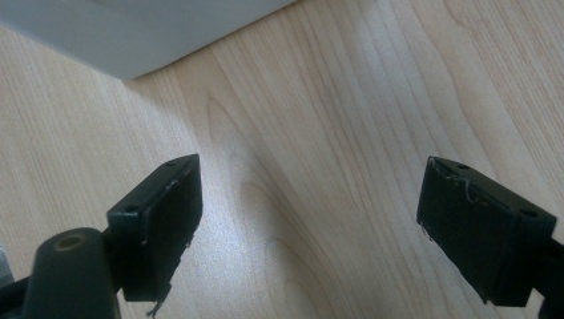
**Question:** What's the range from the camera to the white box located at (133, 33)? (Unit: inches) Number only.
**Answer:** 4.3

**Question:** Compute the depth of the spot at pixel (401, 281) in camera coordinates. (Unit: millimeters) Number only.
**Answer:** 138

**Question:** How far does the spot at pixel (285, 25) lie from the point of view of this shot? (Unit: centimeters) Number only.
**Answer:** 14.6

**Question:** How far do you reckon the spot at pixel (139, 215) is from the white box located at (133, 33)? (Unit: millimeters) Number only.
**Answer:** 79

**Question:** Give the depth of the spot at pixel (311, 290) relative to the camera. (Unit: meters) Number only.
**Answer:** 0.139

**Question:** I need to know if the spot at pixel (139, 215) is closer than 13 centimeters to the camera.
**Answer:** Yep

